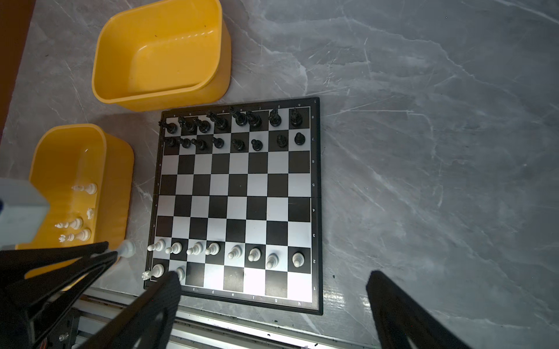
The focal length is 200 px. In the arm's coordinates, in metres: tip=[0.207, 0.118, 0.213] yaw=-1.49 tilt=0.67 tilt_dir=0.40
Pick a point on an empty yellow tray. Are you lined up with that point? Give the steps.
Empty yellow tray: pixel (217, 87)
Where the gripper would land if lowered straight down: (303, 230)
Error right in the image ≈ -0.129 m
Error up in the image ≈ 0.210 m
Image right, in the arm's axes = (cos(yaw), sin(yaw)) = (cos(-1.49), sin(-1.49)) = (0.081, -0.997)
Image up, in the arm's axes = (-sin(yaw), cos(yaw)) = (0.997, 0.081)
Move = error right × image right + error up × image up = -0.129 × (0.081, -0.997) + 0.210 × (0.997, 0.081) = (0.199, 0.146) m
Target = tip + move = (0.207, 0.118) + (0.199, 0.146) = (0.406, 0.264) m
Distance to move = √(0.199² + 0.146²) = 0.247 m
Lined up (within 0.02 m)? 0.247 ≥ 0.02, so no
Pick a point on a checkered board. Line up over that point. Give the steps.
Checkered board: pixel (239, 193)
Where the gripper would land if lowered straight down: (303, 230)
Error right in the image ≈ -0.096 m
Error up in the image ≈ 0.050 m
Image right, in the arm's axes = (cos(yaw), sin(yaw)) = (cos(-1.49), sin(-1.49)) = (0.081, -0.997)
Image up, in the arm's axes = (-sin(yaw), cos(yaw)) = (0.997, 0.081)
Move = error right × image right + error up × image up = -0.096 × (0.081, -0.997) + 0.050 × (0.997, 0.081) = (0.042, 0.100) m
Target = tip + move = (0.207, 0.118) + (0.042, 0.100) = (0.249, 0.218) m
Distance to move = √(0.042² + 0.100²) = 0.108 m
Lined up already (within 0.02 m)? 0.108 ≥ 0.02, so no
